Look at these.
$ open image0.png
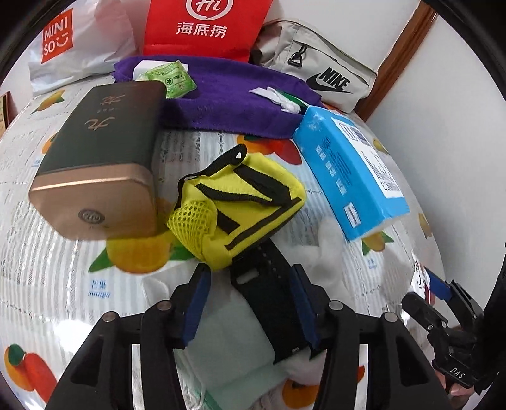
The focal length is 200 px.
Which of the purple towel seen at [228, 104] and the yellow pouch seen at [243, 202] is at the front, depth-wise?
The yellow pouch.

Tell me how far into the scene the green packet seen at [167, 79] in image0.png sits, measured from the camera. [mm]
165 mm.

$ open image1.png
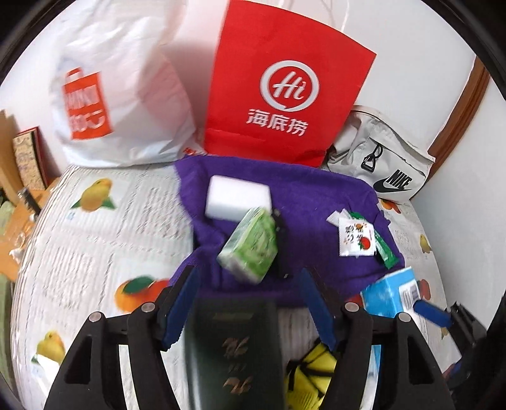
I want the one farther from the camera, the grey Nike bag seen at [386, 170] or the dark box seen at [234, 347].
The grey Nike bag.

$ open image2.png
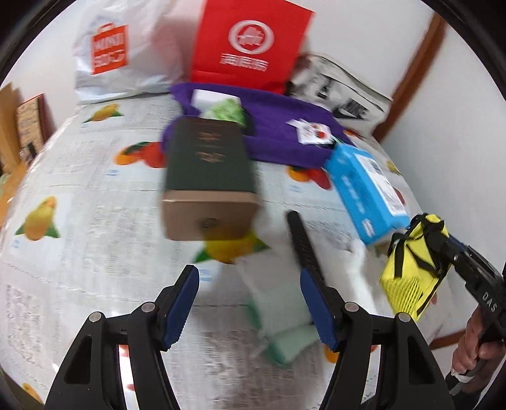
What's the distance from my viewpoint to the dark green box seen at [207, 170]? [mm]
152 mm.

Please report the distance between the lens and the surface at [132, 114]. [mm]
265 mm.

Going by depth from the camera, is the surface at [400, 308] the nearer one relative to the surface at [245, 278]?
Yes.

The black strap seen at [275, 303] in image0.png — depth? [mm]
115 mm.

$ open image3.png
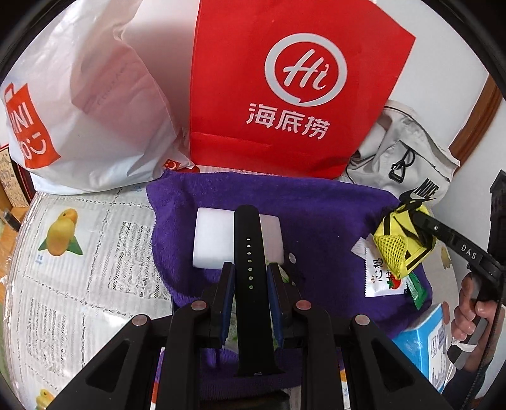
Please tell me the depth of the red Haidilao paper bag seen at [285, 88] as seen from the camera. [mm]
163 mm.

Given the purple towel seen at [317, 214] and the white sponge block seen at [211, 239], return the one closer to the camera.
The white sponge block.

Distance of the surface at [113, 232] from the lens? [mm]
174 mm.

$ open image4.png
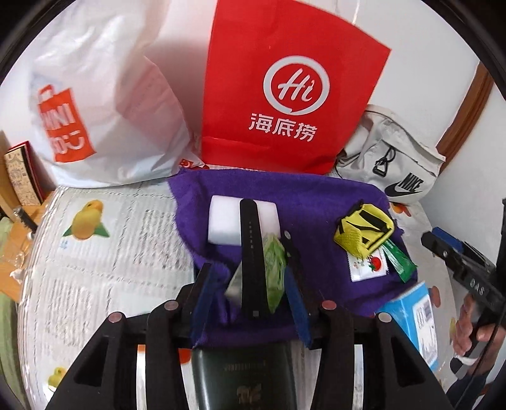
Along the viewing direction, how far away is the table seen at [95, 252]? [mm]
183 mm.

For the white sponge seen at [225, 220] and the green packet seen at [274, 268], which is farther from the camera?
The white sponge.

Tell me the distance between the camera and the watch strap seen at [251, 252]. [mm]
180 mm.

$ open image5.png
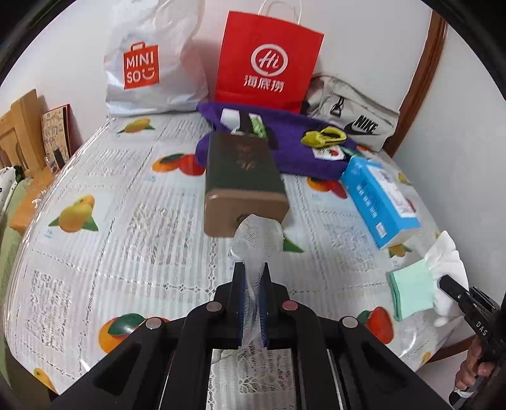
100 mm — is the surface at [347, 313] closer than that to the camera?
No.

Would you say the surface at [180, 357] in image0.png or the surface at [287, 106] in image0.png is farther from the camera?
The surface at [287, 106] in image0.png.

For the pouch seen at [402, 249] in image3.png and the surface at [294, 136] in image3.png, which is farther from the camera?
The surface at [294, 136] in image3.png.

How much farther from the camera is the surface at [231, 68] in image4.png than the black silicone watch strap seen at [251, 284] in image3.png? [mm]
64 mm.

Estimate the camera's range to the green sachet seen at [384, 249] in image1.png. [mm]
259 mm.

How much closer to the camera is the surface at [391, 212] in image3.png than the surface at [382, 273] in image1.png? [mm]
49 mm.

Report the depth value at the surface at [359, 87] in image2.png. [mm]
380 mm.

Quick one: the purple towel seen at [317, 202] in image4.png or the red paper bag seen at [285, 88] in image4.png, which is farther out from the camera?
The purple towel.

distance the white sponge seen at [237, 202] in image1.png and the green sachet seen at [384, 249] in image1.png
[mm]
246 mm.

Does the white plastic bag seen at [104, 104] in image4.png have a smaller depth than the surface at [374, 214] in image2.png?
Yes.

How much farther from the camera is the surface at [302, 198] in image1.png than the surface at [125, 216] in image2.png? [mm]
146 mm.

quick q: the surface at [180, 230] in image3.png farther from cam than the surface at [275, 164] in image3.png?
No.

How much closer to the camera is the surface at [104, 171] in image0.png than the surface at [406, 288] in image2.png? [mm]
34 mm.

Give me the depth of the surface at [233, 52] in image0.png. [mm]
285 mm.

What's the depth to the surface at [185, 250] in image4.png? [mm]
216 mm.

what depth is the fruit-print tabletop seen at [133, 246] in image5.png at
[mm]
178 mm.

